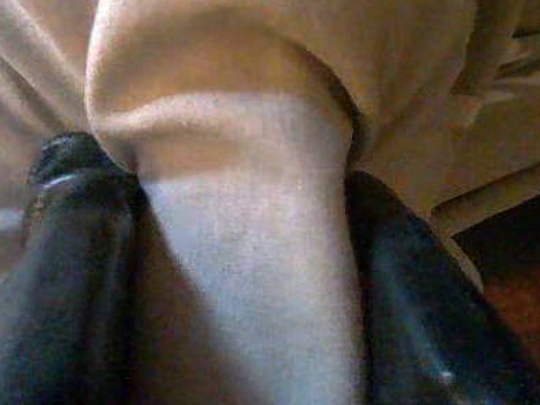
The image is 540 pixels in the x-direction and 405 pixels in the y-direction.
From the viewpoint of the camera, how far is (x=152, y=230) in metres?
0.08

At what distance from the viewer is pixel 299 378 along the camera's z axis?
0.222ft

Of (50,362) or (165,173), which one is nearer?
(50,362)

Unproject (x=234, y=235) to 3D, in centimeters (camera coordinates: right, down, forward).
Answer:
(-0.5, 0.4, 7.3)

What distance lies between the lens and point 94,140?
0.266 ft

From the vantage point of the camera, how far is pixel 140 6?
66mm

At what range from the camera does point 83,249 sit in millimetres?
65

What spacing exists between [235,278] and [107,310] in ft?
0.06

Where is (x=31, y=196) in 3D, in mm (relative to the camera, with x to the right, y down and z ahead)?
(-35, -1, 80)

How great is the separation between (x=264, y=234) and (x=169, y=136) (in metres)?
0.02

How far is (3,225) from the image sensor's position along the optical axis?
0.09m

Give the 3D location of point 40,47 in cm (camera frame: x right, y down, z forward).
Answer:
(-3.6, -2.4, 8.2)

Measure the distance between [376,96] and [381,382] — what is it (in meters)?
0.04

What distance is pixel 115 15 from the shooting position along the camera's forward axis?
0.07 metres

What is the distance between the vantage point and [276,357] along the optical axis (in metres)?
0.07

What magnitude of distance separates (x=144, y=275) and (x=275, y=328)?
0.02 metres

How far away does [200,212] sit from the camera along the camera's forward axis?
7.4 centimetres

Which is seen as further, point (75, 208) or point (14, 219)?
point (14, 219)

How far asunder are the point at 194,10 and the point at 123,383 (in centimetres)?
4.5
